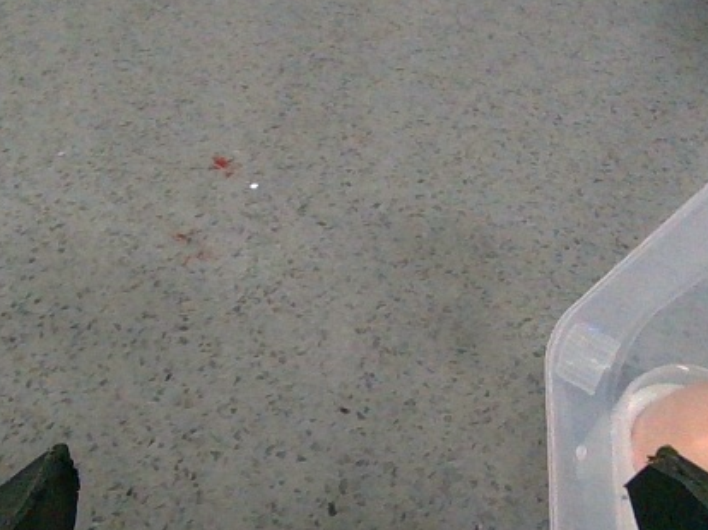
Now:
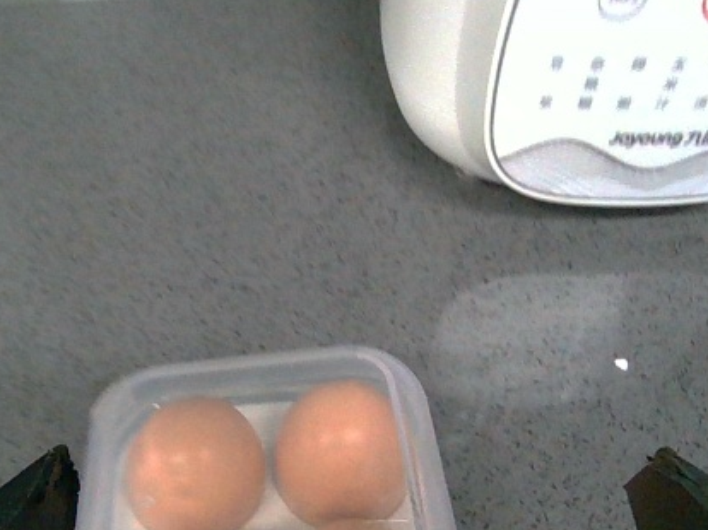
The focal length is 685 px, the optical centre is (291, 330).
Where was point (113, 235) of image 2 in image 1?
[504, 166]
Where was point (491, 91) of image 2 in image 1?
out of view
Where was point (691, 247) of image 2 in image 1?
out of view
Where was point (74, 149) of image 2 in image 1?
[447, 62]
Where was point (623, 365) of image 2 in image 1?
out of view
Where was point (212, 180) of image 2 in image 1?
[607, 134]
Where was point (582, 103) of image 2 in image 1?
out of view
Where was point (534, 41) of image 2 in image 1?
out of view
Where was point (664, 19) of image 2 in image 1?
out of view
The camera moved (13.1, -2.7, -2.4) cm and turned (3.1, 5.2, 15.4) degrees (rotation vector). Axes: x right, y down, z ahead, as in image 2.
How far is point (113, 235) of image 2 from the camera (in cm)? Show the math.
In image 1: (504, 166)
Lens distortion: small
With the camera's turn undone = (504, 166) rotated by (-3.1, -5.2, -15.4) degrees = (392, 167)
Parallax in x = 392 - 113 = 279 px
Pixels from centre = 392 - 291 = 101 px
Depth = (focal length * move right - pixels from centre * move ahead) / parallax = (685 * 13.1 - 101 * (-2.4)) / 279 = (8973.5 - (-242.4)) / 279 = 9215.9 / 279 = 33.0 cm
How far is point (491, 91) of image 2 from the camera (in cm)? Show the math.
In image 1: out of view, so can't triangulate
Depth by eye: about 26.8 cm
